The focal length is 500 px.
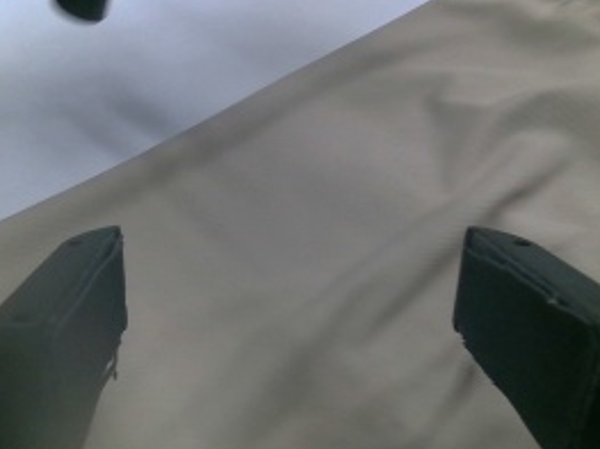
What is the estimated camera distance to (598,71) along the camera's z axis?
26.0cm

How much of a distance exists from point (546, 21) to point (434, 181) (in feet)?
0.458

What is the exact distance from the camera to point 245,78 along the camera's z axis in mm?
258

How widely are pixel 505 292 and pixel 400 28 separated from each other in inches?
9.25

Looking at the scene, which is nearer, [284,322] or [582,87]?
[284,322]

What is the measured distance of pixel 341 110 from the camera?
0.242 meters

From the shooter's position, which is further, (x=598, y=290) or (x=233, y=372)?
(x=233, y=372)

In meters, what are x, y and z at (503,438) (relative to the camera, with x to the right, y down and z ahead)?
(0.058, 0.062, 0.150)

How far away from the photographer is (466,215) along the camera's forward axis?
0.202 m

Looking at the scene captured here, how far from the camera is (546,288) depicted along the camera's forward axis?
0.081 metres

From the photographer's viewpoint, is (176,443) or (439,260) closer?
(176,443)

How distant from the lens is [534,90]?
24.9cm

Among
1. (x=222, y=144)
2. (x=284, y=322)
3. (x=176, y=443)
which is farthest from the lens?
(x=222, y=144)

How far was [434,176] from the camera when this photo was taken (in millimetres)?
216

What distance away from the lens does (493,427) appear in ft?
0.499

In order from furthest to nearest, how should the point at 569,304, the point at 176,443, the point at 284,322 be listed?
the point at 284,322, the point at 176,443, the point at 569,304

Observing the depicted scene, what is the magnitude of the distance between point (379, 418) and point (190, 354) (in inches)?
2.49

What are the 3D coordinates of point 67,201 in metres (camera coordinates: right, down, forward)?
(-0.099, -0.010, 0.202)

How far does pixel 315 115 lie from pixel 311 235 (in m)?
0.073

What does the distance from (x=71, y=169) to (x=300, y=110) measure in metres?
0.110

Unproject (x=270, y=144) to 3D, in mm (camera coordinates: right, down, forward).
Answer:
(-14, -36, 227)

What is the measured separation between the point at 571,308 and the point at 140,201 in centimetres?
16.7

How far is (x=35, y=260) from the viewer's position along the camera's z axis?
183mm
